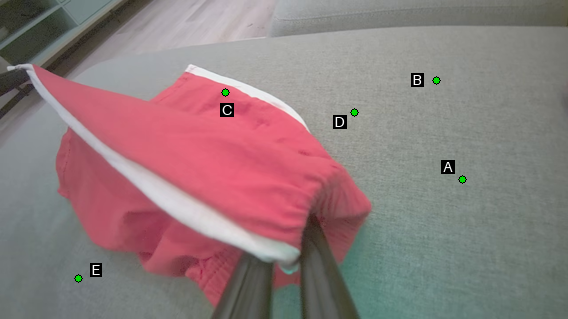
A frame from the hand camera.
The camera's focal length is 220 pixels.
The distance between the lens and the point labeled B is 0.20 meters.
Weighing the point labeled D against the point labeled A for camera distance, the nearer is the point labeled A.
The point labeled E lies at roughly 0.19 meters from the camera.
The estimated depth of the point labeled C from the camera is 0.24 meters.
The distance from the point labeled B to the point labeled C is 0.21 meters.
